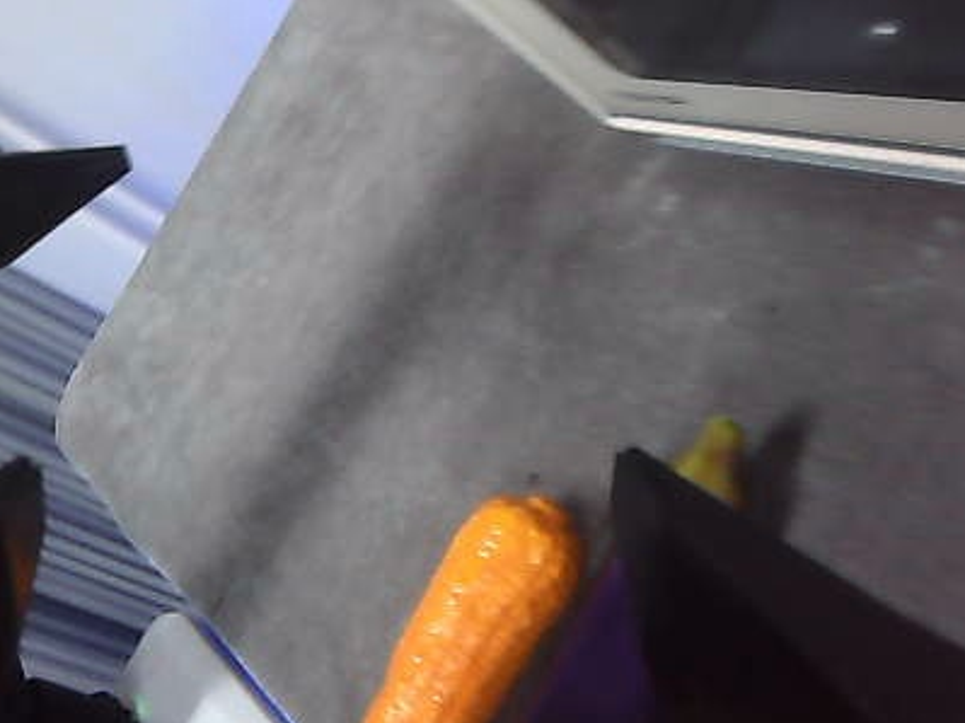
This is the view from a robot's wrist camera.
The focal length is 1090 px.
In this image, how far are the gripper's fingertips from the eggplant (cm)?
27.1 cm
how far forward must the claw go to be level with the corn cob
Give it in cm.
21.7 cm
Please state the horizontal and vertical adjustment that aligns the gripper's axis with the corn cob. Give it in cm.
Right 5.6 cm / down 21.7 cm
